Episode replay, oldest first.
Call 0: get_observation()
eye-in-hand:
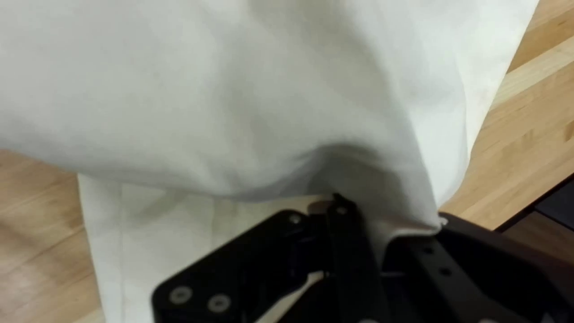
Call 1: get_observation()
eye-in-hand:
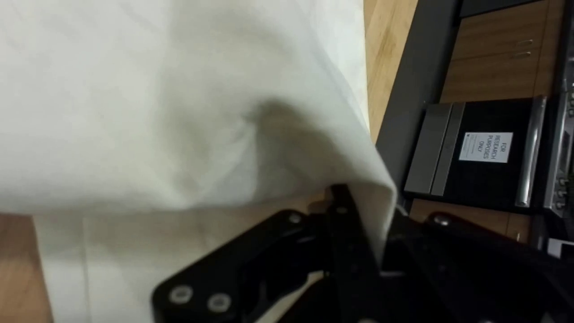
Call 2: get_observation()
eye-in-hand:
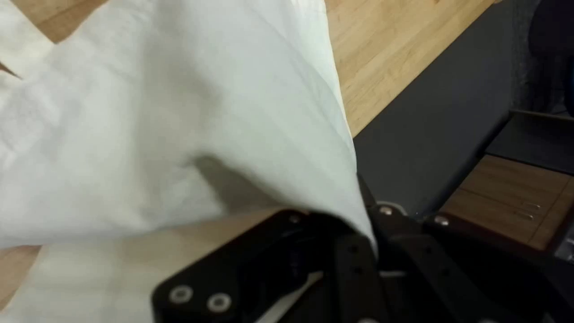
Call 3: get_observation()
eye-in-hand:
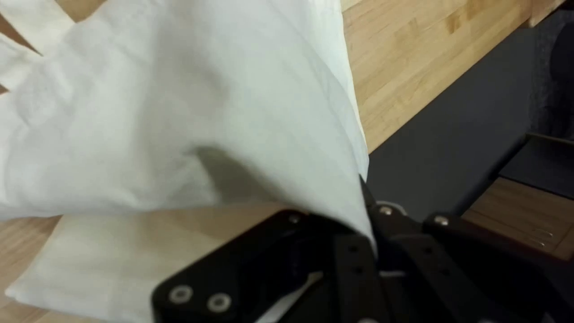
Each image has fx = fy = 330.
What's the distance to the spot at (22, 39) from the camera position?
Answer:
19.3 cm
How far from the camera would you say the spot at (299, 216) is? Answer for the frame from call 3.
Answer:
11.9 cm
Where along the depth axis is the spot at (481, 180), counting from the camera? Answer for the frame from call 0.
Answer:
31.0 cm
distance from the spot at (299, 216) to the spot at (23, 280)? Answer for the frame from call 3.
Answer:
22.5 cm
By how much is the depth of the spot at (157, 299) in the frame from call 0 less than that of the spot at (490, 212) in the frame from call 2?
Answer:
215.6 cm
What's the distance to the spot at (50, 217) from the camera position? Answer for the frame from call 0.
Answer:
14.8 cm
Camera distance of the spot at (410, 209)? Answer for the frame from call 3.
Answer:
206.8 cm
